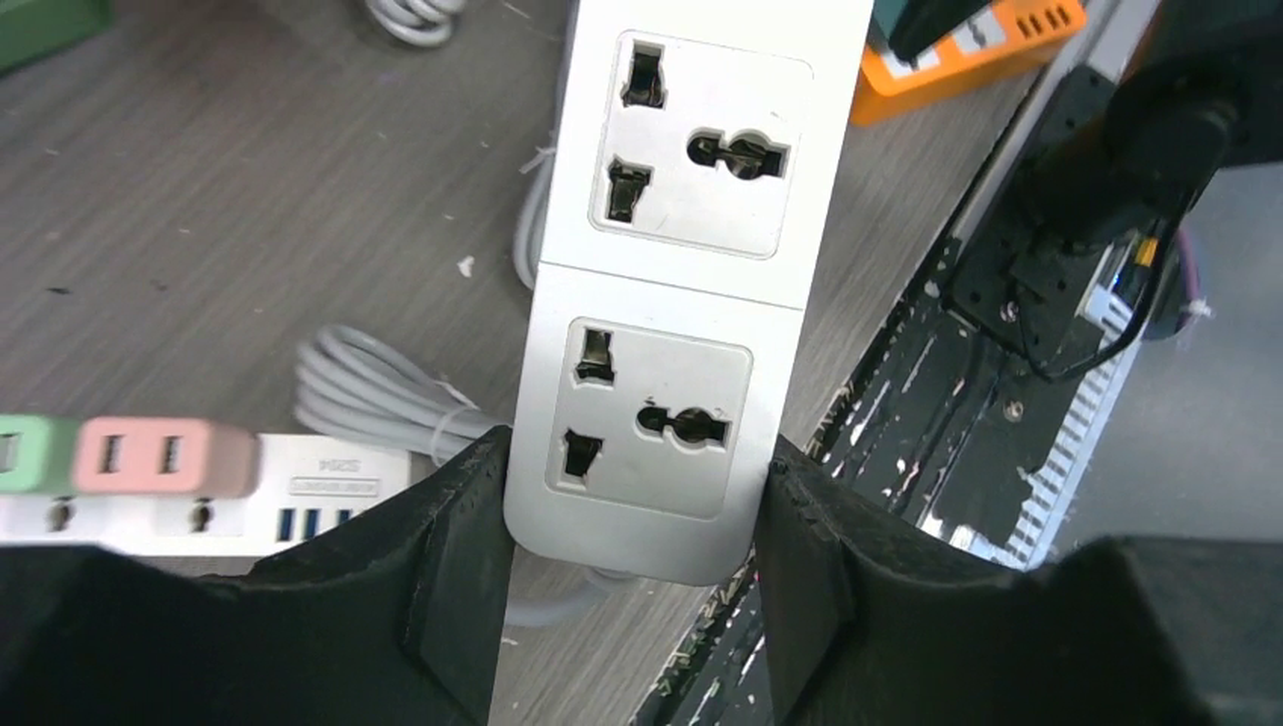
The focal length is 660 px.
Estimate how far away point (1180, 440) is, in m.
0.366
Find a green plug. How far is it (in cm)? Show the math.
Position in the image: (38, 437)
Opposite edges: (37, 493), (40, 416)
Size in pixels = sqrt((40 - 37)^2 + (493 - 416)^2) = 77 px
Real size ≈ 2.5 cm
Depth = focal length * real size / size in pixels = 660 * 2.5 / 77 = 21.4 cm
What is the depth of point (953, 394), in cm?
35.1
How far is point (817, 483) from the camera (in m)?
0.108
